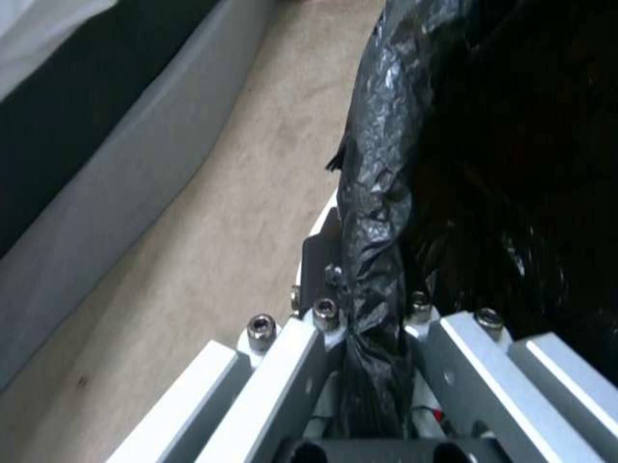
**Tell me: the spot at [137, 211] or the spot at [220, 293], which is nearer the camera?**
The spot at [220, 293], by the look of it.

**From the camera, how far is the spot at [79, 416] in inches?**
Roughly 19.6 inches from the viewpoint.

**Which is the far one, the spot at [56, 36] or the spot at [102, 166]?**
Looks like the spot at [102, 166].

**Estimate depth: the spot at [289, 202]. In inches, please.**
The camera is 25.1 inches from the spot at [289, 202].

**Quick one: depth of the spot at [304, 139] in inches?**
I'd estimate 28.9 inches.

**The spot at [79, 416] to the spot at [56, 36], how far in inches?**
Around 17.5 inches.

